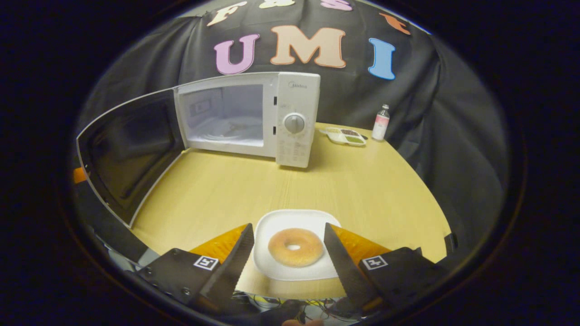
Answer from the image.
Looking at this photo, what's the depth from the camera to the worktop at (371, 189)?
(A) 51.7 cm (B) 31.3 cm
B
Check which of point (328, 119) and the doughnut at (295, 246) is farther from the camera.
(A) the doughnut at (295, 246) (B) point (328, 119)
B
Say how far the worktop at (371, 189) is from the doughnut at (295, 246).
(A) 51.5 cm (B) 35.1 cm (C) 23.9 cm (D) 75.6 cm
C
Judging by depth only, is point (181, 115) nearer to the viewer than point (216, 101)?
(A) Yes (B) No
A
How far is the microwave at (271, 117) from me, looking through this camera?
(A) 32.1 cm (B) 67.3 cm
A
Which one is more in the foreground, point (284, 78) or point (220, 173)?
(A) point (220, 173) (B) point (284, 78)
B
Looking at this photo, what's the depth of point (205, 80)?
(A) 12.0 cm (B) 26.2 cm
B
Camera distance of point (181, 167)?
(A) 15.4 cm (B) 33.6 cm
B
